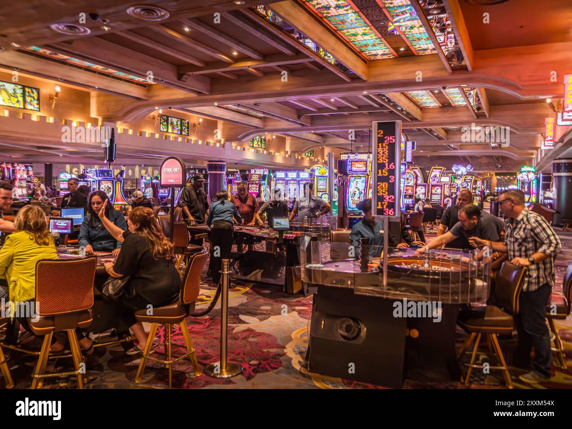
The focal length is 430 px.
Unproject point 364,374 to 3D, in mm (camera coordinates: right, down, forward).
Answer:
(594, 1207, 3248)

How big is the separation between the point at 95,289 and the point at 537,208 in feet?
45.4

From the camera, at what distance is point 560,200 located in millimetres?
15581

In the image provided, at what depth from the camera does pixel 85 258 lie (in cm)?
308

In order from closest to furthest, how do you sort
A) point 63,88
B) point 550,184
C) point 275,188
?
1. point 63,88
2. point 275,188
3. point 550,184

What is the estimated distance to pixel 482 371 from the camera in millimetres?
3465

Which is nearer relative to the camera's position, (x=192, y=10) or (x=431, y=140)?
(x=192, y=10)

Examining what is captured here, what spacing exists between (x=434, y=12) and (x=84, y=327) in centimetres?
487

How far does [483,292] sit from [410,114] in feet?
31.9

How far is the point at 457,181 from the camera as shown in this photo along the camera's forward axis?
20.2 meters

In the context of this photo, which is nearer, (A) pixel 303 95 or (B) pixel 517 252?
(B) pixel 517 252

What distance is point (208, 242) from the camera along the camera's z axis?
34.6ft

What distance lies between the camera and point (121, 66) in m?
7.33

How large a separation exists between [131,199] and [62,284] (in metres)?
14.3

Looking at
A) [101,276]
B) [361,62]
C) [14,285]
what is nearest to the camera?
[14,285]

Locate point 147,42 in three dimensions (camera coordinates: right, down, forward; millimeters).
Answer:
(-2129, -2635, 6620)

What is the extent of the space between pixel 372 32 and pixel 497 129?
11.0 meters

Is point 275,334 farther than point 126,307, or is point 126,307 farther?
point 275,334

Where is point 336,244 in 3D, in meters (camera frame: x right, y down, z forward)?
(0.40, 0.24, 3.47)

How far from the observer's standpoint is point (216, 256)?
642cm

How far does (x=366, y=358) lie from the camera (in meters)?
3.24

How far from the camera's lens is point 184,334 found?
345 centimetres

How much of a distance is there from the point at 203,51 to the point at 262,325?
4.66 metres
